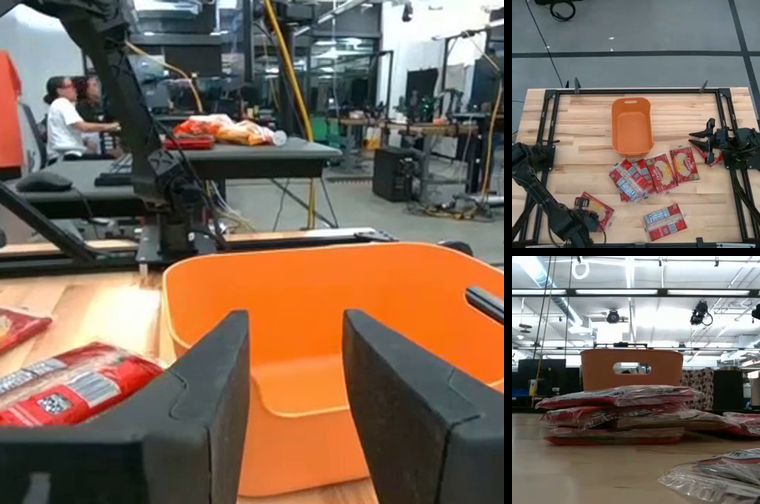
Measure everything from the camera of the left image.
### how far is the basket at (303, 309) off the gripper centerline, left or right? Tell me briefly.
32 millimeters to the right, approximately.

### Where along the depth axis is the basket at (303, 309), counting from the camera? Tell me briefly.
442 millimeters from the camera.

